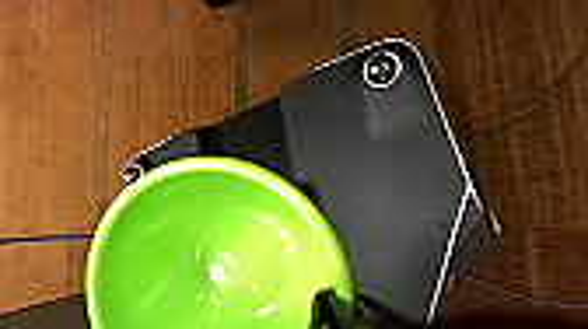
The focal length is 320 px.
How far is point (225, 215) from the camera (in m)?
0.16
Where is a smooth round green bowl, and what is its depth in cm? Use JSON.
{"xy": [215, 257], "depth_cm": 15.8}
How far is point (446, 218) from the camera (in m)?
0.40
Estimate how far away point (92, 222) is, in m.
1.10
